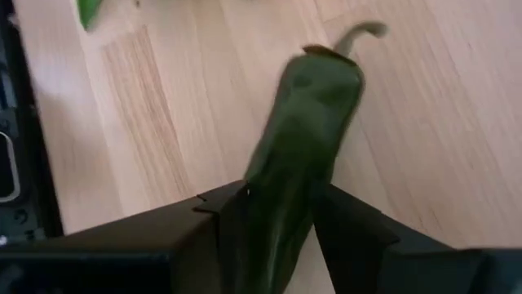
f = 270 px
How much should the claw move across and up or down to aim at the long green vegetable @ (321, 86)?
Answer:
right: 1.3 centimeters, up: 4.1 centimeters
How much farther forward along the tool axis is the long green vegetable @ (321, 86) than the fingertips?
Answer:
approximately 1.2 centimeters
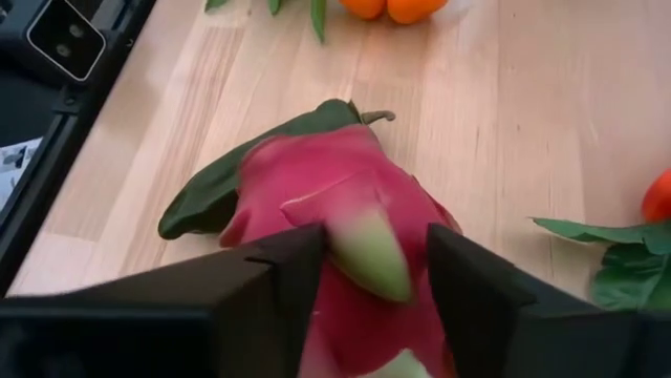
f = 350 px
How much should the claw move across and up or down to aim at the green leaf @ (632, 278)?
Answer:
right: 13.8 centimeters, down: 4.5 centimeters
How much farther forward along the tool axis is the green leaf @ (632, 278) than the fingertips?
Answer:
approximately 4.8 centimeters
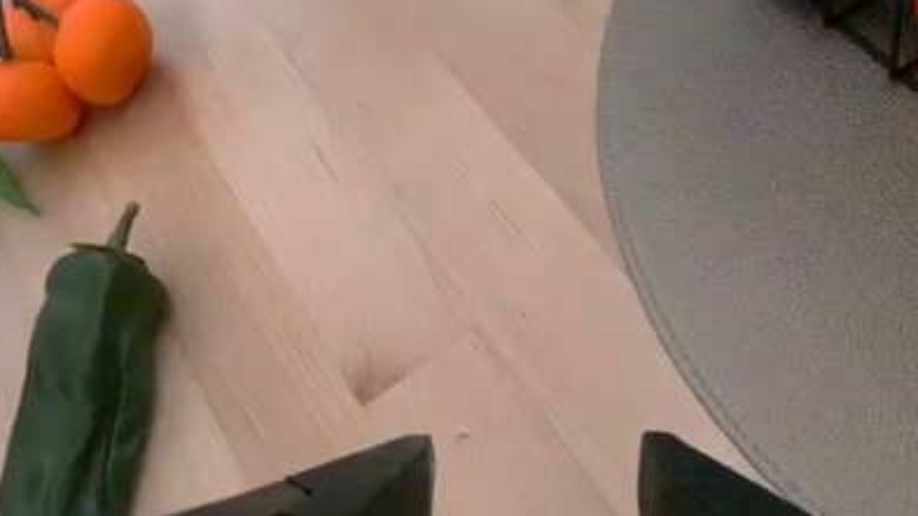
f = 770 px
How much farther forward along the tool axis is the long green vegetable @ (78, 442) than the fingertips?
Answer:
approximately 13.2 centimeters
